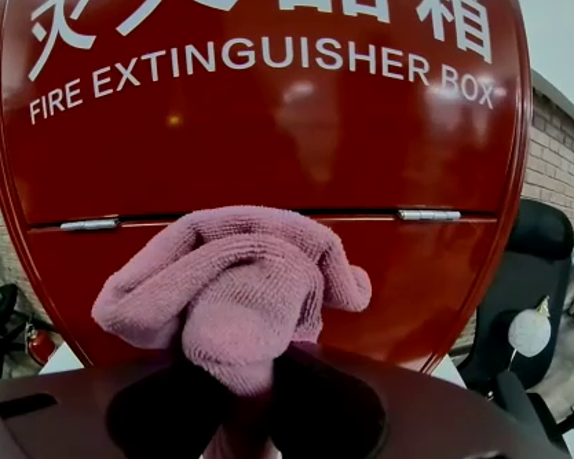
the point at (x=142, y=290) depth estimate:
2.8 in
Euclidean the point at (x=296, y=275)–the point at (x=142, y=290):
2.5 in
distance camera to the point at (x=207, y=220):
3.4 in
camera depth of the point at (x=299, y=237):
3.6 in
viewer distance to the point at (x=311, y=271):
3.6 in
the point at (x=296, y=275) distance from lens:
3.3 in
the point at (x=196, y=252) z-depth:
3.1 in
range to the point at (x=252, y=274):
3.1 in
